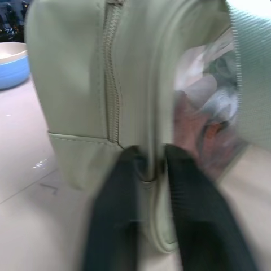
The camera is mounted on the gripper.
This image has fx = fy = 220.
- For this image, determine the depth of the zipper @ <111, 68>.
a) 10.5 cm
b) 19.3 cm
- a
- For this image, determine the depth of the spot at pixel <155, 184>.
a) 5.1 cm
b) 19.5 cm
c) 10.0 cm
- c
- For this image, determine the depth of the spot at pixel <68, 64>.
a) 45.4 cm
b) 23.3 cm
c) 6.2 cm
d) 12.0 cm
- d
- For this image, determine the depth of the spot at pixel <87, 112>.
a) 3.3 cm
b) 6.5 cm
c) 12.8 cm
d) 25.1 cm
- c
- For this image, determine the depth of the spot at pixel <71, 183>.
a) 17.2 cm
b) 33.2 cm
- a
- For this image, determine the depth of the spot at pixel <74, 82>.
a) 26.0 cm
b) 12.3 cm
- b
